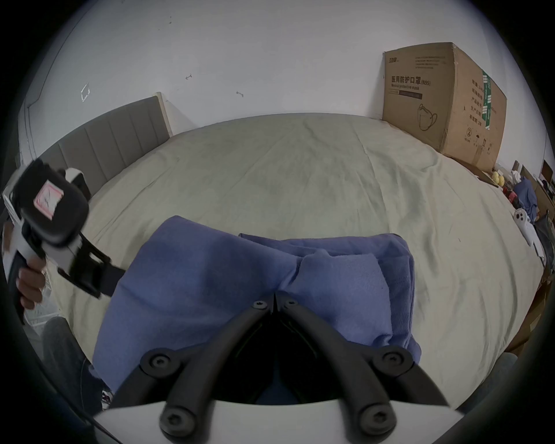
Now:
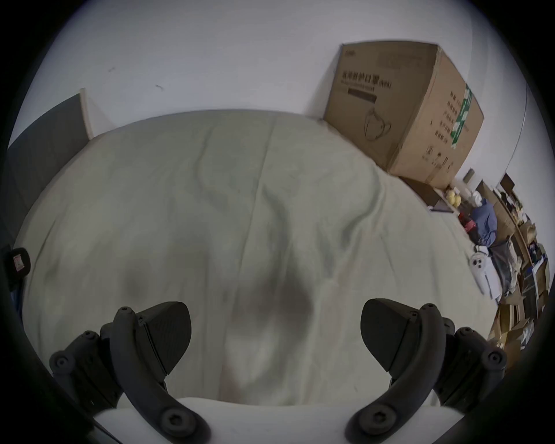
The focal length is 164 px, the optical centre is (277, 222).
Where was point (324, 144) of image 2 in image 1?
[393, 134]
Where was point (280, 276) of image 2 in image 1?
[402, 178]
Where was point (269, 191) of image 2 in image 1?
[376, 151]
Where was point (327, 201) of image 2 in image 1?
[409, 158]
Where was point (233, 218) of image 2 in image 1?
[365, 158]
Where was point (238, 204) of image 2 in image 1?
[364, 154]
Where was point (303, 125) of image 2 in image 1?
[371, 122]
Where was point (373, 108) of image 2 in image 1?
[421, 104]
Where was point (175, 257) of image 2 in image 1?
[343, 168]
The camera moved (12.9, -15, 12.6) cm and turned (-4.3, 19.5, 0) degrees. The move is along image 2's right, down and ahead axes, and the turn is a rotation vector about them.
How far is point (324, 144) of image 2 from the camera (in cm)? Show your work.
Match in image 1: (393, 134)
Lens distortion: too large to triangulate
Estimated depth: about 45.0 cm
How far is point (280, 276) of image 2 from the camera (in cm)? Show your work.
Match in image 1: (402, 178)
Lens distortion: too large to triangulate
Estimated depth: about 15.6 cm
